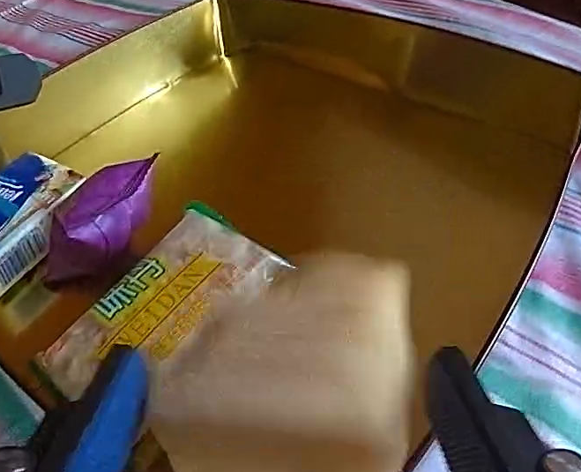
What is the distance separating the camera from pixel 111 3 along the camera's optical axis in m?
0.512

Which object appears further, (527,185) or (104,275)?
(527,185)

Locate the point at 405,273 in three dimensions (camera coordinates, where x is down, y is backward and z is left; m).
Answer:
(0.016, -0.235, -0.050)

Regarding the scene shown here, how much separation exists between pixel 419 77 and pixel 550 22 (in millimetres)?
197

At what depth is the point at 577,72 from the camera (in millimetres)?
250

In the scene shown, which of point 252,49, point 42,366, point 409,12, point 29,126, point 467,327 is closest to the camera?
point 42,366

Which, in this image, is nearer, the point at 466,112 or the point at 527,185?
the point at 527,185

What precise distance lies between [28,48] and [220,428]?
45.2cm

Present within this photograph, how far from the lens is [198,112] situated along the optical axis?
338 millimetres

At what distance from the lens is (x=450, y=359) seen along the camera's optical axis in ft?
0.358

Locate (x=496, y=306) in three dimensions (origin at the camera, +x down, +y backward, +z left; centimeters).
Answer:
(3.0, -21.6, -8.7)

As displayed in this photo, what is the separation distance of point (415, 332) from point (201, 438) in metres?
0.110

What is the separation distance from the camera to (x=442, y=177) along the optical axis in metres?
0.277

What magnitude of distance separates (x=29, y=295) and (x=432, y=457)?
0.191 metres

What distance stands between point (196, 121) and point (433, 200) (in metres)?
0.156

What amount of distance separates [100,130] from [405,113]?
0.195 meters

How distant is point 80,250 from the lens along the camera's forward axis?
0.219 m

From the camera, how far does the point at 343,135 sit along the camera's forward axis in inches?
12.13

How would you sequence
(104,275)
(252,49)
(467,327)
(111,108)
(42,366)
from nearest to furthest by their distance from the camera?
(42,366) → (467,327) → (104,275) → (111,108) → (252,49)

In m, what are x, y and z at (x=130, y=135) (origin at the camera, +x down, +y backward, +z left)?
(-0.062, -0.326, 0.100)

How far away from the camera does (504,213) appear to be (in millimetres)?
255

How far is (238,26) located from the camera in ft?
1.257

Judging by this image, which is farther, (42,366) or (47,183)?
(47,183)
